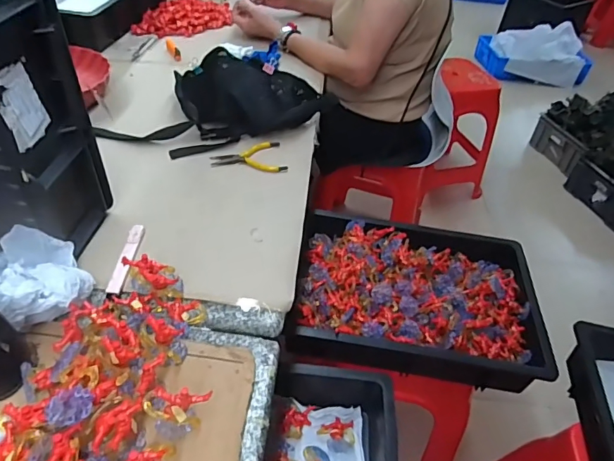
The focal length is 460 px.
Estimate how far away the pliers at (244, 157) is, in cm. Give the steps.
Edges: (211, 166), (287, 166)
Physical span across the line of sight ≈ 12.8 cm
Apparent span = 287 - 211 = 76 px
Depth = focal length * physical span / apparent span = 460 * 12.8 / 76 = 77.5 cm
